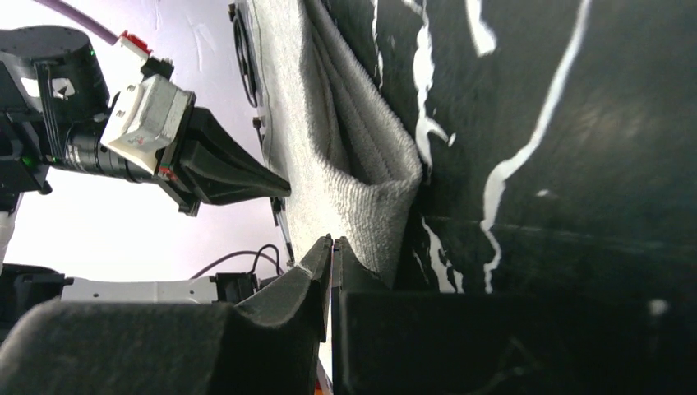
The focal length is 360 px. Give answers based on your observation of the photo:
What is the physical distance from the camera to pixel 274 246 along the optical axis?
35.34 inches

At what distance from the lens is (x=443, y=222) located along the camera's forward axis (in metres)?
0.08

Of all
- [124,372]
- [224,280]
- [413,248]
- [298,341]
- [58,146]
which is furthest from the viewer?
[224,280]

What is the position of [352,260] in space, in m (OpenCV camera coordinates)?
(0.001, 0.018, 0.112)

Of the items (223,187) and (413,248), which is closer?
(413,248)

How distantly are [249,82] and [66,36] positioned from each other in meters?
0.36

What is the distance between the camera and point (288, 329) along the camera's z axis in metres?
0.07

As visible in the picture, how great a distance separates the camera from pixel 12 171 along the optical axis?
0.28m

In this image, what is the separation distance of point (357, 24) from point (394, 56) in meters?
0.03

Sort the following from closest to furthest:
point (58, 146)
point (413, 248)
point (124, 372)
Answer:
point (124, 372) < point (413, 248) < point (58, 146)

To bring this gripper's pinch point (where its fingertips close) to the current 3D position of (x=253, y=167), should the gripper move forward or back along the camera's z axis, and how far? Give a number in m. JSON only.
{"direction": "forward", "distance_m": 0.190}

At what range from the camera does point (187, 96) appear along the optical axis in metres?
0.26

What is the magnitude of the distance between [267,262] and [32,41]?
2.280ft

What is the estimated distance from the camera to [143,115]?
0.734 feet

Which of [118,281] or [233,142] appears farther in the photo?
[118,281]

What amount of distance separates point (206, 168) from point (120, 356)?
0.944 ft

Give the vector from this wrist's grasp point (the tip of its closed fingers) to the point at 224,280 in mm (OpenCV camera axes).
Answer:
(-192, 109, 423)

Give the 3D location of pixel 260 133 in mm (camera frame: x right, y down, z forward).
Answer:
(-162, -122, 646)

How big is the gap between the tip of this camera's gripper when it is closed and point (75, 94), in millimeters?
255

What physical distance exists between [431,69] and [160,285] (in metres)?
0.56

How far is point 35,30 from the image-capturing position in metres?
0.26

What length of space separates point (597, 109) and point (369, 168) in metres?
0.07

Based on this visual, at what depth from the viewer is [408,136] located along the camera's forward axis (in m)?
0.09

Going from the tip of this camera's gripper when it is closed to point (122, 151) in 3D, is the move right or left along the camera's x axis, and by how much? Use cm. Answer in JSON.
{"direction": "left", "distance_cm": 14.9}

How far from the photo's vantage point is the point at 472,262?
7.4 centimetres

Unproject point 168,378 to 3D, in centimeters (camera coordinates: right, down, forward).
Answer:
(-1.5, 1.5, 3.0)

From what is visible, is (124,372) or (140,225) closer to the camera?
(124,372)
